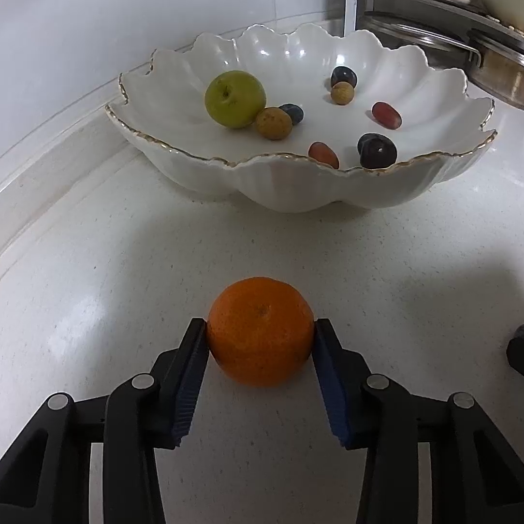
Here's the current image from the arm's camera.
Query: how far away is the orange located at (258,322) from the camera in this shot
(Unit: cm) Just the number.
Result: 10.4
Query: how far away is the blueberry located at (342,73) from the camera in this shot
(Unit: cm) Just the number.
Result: 24.5
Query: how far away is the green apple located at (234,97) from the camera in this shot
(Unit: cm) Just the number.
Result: 19.8
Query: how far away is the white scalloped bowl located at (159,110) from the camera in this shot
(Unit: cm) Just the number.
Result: 20.6
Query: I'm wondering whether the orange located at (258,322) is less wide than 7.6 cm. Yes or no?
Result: yes
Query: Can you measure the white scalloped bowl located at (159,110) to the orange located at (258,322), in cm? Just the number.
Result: 18.7
